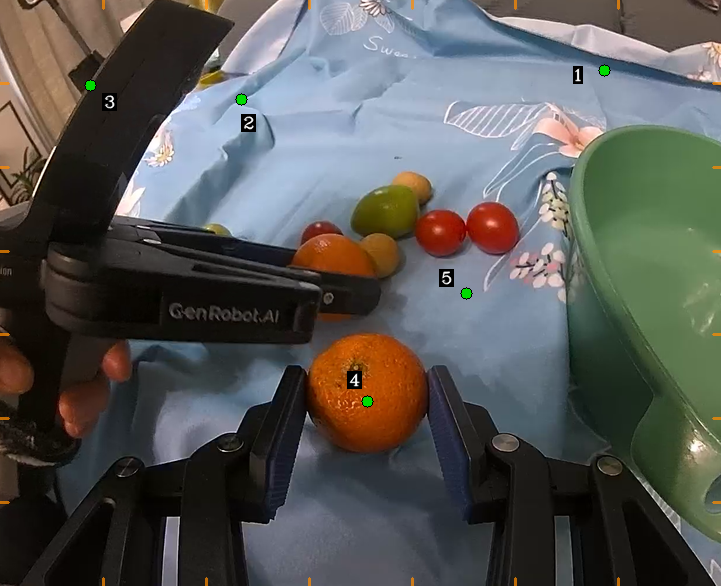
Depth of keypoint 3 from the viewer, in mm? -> 65 mm.
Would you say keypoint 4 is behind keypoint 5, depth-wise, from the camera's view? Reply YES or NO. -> NO.
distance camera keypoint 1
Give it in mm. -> 353 mm.
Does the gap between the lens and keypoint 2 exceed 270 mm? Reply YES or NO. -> YES.
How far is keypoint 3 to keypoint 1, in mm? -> 573 mm.
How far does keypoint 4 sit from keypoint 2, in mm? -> 484 mm.
